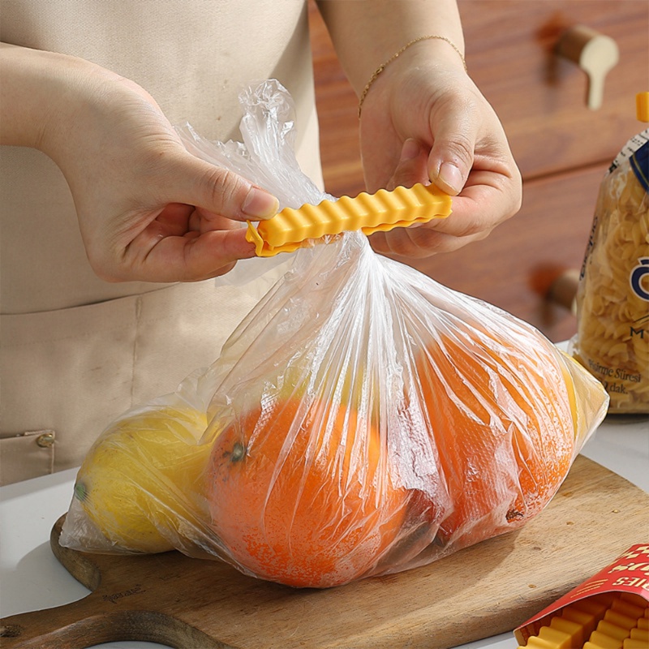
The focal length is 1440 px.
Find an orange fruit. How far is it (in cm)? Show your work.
Location: (495, 429)
Opposite edges: (490, 333), (501, 531)
Span in the image = √((501 - 490)² + (531 - 333)²) = 198 px
Actual span ≈ 9.1 cm
Depth = focal length × actual span / span in the image = 1440 × 9.1 / 198 = 66.2 cm
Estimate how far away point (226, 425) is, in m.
0.652
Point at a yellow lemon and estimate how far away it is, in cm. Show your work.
Location: (143, 477)
Opposite edges: (109, 540), (187, 407)
Span in the image = √((187 - 109)² + (540 - 407)²) = 154 px
Actual span ≈ 7.2 cm
Depth = focal length × actual span / span in the image = 1440 × 7.2 / 154 = 67.3 cm
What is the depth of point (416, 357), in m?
0.677
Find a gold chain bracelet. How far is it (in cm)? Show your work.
Location: (401, 52)
Opposite edges: (358, 100), (449, 39)
Span in the image = √((449 - 358)² + (100 - 39)²) = 110 px
Actual span ≈ 6.4 cm
Depth = focal length × actual span / span in the image = 1440 × 6.4 / 110 = 83.8 cm
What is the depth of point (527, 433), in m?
0.659
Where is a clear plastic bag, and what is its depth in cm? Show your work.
Location: (341, 419)
Opposite edges: (77, 479), (580, 366)
Span in the image = √((580 - 77)² + (479 - 366)²) = 516 px
Actual span ≈ 23.7 cm
Depth = focal length × actual span / span in the image = 1440 × 23.7 / 516 = 66.1 cm
